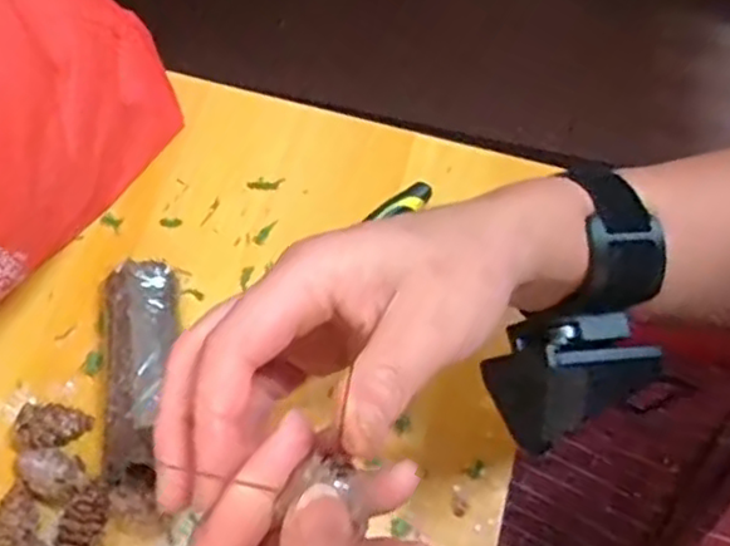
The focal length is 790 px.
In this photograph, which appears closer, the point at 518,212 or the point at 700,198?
the point at 518,212

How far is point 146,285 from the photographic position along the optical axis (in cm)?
41.0

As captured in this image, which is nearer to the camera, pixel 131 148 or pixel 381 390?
pixel 381 390

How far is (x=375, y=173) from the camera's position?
46.7 cm

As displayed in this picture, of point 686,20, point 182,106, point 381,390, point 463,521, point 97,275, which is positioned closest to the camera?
point 381,390

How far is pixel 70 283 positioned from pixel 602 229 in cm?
29.2

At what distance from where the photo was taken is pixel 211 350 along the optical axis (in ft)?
0.727

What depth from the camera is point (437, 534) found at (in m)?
0.386

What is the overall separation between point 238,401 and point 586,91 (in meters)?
1.029

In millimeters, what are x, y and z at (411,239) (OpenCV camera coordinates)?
(14, -11, 243)

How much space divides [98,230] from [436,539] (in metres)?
0.248

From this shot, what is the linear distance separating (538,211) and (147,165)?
0.268 m

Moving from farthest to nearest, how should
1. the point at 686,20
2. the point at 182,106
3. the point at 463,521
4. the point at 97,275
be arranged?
1. the point at 686,20
2. the point at 182,106
3. the point at 97,275
4. the point at 463,521

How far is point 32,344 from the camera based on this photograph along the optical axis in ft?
1.387

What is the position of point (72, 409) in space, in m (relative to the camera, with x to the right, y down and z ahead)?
(-0.149, 0.069, 0.400)

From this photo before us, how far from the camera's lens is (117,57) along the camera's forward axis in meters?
0.435

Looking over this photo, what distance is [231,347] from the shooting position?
222 mm

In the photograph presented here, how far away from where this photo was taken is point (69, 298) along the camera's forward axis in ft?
1.420

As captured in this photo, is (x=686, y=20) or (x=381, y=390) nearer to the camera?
(x=381, y=390)

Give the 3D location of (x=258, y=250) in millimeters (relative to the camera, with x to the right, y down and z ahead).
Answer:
(-61, -13, 444)

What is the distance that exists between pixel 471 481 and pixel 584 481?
0.085 meters

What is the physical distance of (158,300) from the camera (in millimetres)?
408

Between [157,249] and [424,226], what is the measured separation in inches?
9.40
